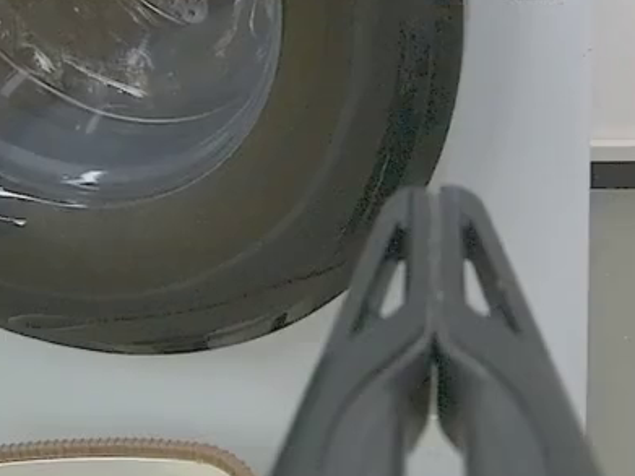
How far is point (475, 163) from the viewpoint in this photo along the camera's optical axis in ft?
1.46

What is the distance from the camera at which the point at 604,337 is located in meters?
0.81

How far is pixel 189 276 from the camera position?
20.27 inches

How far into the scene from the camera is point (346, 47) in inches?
15.53

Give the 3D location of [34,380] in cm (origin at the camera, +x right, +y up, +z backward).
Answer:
(-21.9, -11.0, -66.7)

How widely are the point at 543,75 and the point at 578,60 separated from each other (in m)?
0.02

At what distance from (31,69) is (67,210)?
0.10 meters

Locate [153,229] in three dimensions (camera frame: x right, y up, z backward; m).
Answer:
(-0.102, 0.006, -0.523)

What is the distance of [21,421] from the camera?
0.70m

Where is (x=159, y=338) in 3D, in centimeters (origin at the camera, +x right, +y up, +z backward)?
(-10.1, -6.4, -54.2)

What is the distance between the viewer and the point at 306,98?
1.402 feet

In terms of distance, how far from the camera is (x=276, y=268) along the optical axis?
0.49 metres

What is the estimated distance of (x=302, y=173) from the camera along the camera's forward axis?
45.0cm

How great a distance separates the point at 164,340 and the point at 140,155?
0.403ft

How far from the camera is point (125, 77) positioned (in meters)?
0.53
